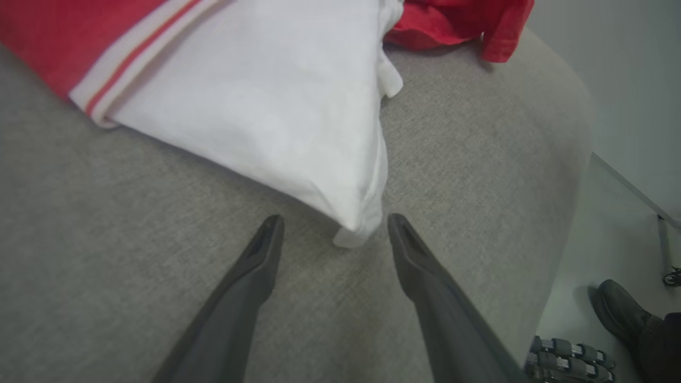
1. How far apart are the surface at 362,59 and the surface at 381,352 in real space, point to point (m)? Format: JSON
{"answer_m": 0.120}
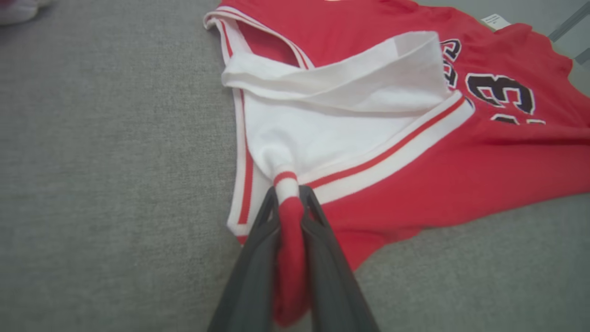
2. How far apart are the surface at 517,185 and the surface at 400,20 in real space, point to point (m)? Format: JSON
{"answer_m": 0.174}
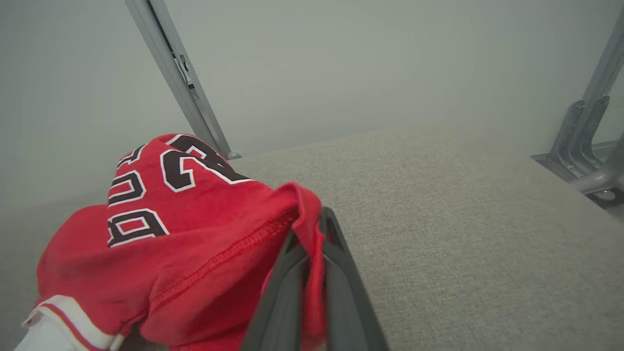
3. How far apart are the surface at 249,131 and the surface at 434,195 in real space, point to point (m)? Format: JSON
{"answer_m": 0.556}
